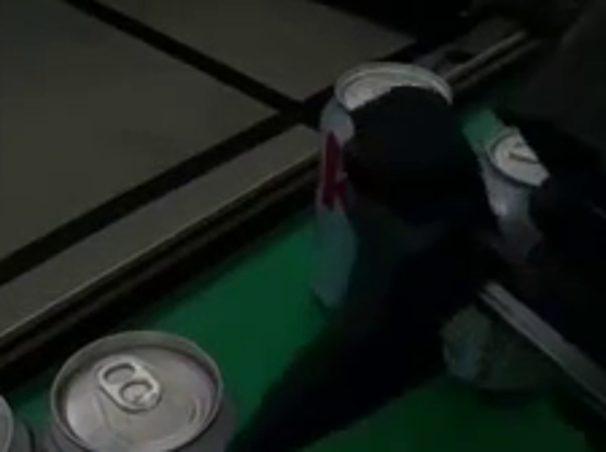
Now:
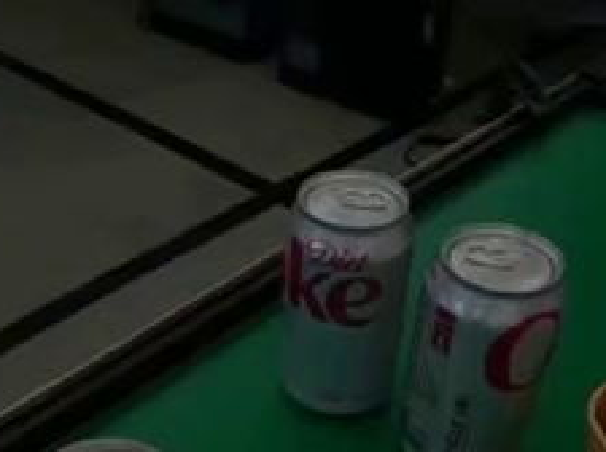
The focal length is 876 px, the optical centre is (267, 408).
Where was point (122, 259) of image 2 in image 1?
[142, 178]
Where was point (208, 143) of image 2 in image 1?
[230, 59]
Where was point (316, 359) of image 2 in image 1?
[350, 263]
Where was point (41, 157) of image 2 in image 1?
[59, 72]
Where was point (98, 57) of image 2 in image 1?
out of view
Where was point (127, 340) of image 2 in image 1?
[155, 244]
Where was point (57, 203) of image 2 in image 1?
[76, 120]
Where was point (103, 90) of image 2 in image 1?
[121, 2]
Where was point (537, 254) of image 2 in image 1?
hidden
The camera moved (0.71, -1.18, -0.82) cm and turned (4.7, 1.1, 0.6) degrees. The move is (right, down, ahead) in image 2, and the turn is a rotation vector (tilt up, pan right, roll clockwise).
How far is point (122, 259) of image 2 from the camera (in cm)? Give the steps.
Match in image 1: (142, 178)
Lens distortion: small
Corrected for the turn = (142, 178) rotated by (-4.7, -1.1, -0.6) degrees = (125, 254)
Disparity in y = 254 - 259 = -5 px, too small to triangulate
Depth ≈ 220.2 cm
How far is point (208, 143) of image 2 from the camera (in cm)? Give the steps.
Match in image 1: (230, 59)
Lens distortion: small
Corrected for the turn = (230, 59) rotated by (-4.7, -1.1, -0.6) degrees = (211, 140)
Disparity in x = 211 - 208 = 3 px, too small to triangulate
Depth ≈ 267.8 cm
